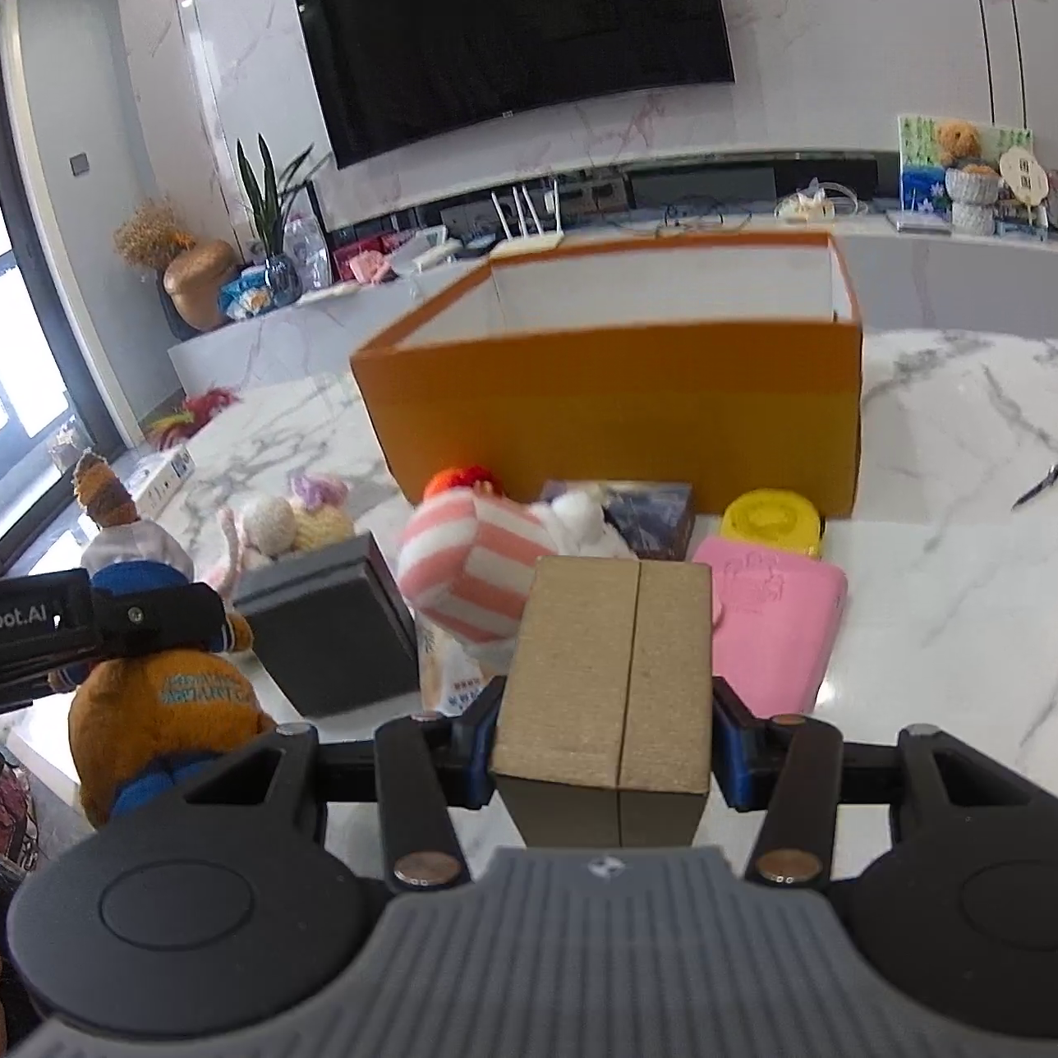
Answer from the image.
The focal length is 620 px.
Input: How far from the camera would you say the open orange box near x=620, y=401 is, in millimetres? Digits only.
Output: 293
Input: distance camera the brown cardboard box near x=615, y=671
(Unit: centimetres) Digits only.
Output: 11.2
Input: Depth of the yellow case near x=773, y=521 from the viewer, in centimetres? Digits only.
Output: 29.7
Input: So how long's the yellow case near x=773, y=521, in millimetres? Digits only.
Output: 49
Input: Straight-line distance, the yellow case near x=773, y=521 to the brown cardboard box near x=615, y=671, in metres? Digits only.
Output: 0.205
